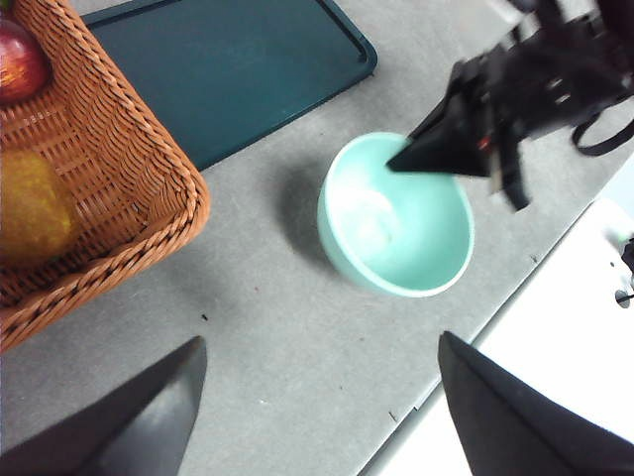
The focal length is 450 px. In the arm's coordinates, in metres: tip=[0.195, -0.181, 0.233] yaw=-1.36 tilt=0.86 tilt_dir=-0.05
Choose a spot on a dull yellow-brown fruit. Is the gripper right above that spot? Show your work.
Dull yellow-brown fruit: pixel (30, 210)
Going straight down, the gripper lands at: (239, 419)
Gap right in the image ≈ -0.136 m
Gap up in the image ≈ 0.106 m
Image right, in the arm's axes = (cos(yaw), sin(yaw)) = (cos(-1.36), sin(-1.36)) = (0.209, -0.978)
Image up, in the arm's axes = (-sin(yaw), cos(yaw)) = (0.978, 0.209)
Move = gap right * image right + gap up * image up = -0.136 * (0.209, -0.978) + 0.106 * (0.978, 0.209) = (0.075, 0.155) m
Goal = tip + move = (0.195, -0.181) + (0.075, 0.155) = (0.270, -0.026) m
Distance to move = sqrt(0.075^2 + 0.155^2) = 0.172 m
Lined up (within 0.02 m)? 0.172 >= 0.02, so no
